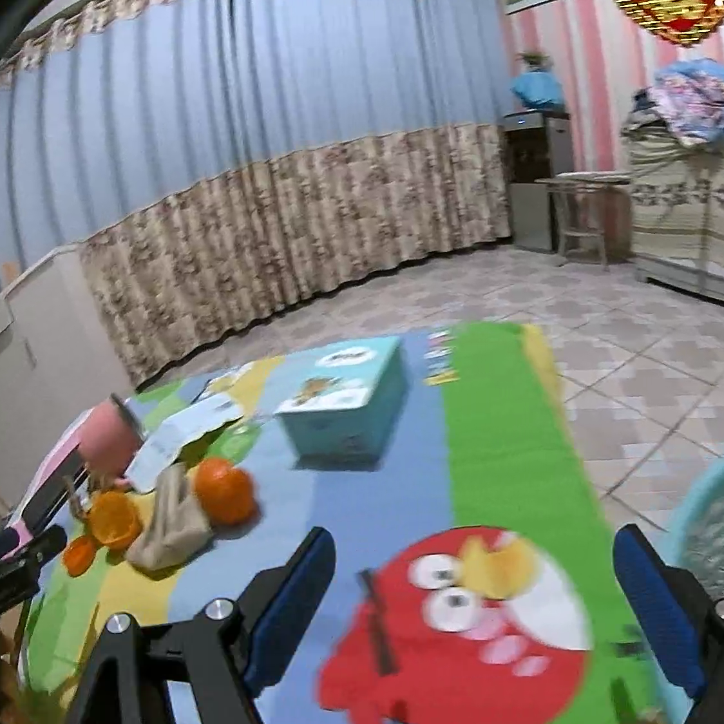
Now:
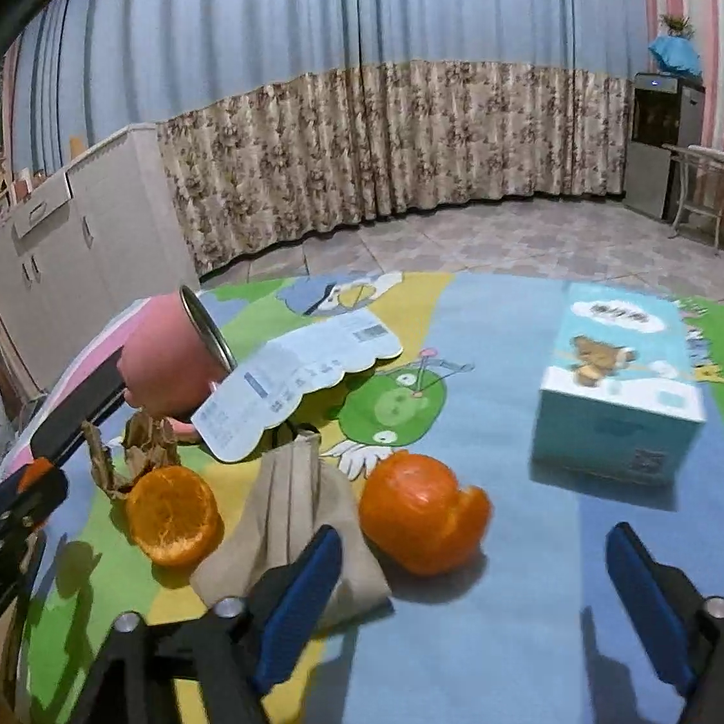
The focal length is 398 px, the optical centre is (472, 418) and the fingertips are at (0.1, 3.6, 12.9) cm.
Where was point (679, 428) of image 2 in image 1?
[350, 415]
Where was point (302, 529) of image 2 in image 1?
[172, 512]
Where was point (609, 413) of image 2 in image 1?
[310, 417]
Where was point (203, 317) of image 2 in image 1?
[128, 414]
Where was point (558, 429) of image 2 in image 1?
[300, 434]
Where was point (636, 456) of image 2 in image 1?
[344, 440]
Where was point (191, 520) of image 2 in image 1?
[124, 521]
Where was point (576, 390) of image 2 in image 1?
[292, 408]
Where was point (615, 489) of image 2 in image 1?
[346, 465]
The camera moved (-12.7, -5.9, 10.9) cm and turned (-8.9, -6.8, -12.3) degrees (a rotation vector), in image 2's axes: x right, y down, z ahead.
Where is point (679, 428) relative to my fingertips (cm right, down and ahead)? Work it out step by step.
Same point in image 1: (350, 415)
Lens distortion: too large to triangulate
Depth ≈ 14.8 cm
Right of the camera ≈ 8.5 cm
Down from the camera ≈ 0.4 cm
Offset = (right, down, depth) - fingertips = (8.5, 0.4, 14.8) - (0.1, 3.6, 12.9) = (8.4, -3.2, 1.9) cm
Between the fingers? no
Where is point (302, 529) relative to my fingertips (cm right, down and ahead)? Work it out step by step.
Same point in image 1: (172, 512)
Lens distortion: large, but it mostly cancels out here
Without the rotation = (172, 512) rotated by (8.9, 6.8, 12.3) degrees = (238, 389)
Shift in y = 389 - 529 = -140 px
Pixels from centre = 389 - 418 = -29 px
Depth = (focal length × move down - pixels from centre × move ahead) / shift = (398 × (-5.9) - (-29) × 10.9) / (-140) = (-2348.2 - (-316.1)) / (-140) = -2032.1 / (-140) = 14.5 cm
Right of the camera ≈ -6.9 cm
Down from the camera ≈ 4.5 cm
Offset = (right, down, depth) - fingertips = (-6.9, 4.5, 14.5) - (0.1, 3.6, 12.9) = (-7.0, 0.9, 1.6) cm
Between the fingers? no
